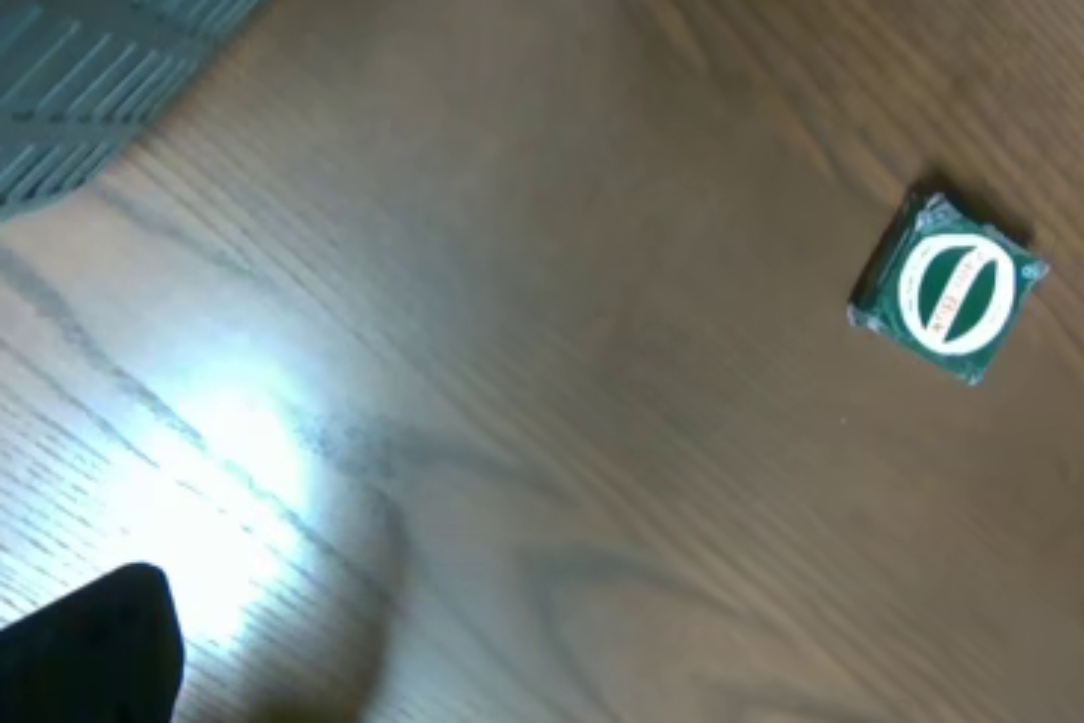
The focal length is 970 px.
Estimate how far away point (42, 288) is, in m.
0.371
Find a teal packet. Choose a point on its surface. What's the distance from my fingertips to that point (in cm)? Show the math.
Where the fingertips would meet: pixel (624, 623), depth ≈ 9.5 cm
Teal packet: pixel (946, 282), depth ≈ 41.3 cm
Forward = object depth - fingertip depth = 41.3 - 9.5 = 31.8 cm
Right of the fingertips ≈ 13.5 cm
Down from the fingertips ≈ -3.4 cm
Distance = sqrt(forward^2 + right^2 + down^2) = sqrt(31.8^2 + 13.5^2 + (-3.4)^2) = 34.7 cm
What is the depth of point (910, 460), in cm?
45.0
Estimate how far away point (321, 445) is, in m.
0.397
